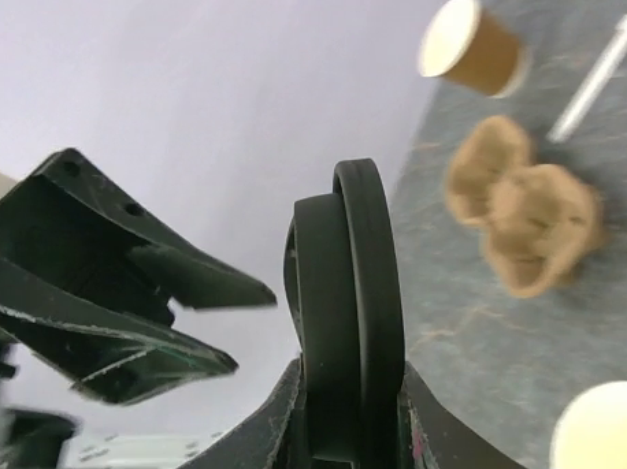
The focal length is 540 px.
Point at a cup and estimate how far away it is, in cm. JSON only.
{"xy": [467, 49], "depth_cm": 54.3}
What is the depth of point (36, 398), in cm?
75.2
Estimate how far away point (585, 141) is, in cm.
48.8
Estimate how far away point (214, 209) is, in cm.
77.9
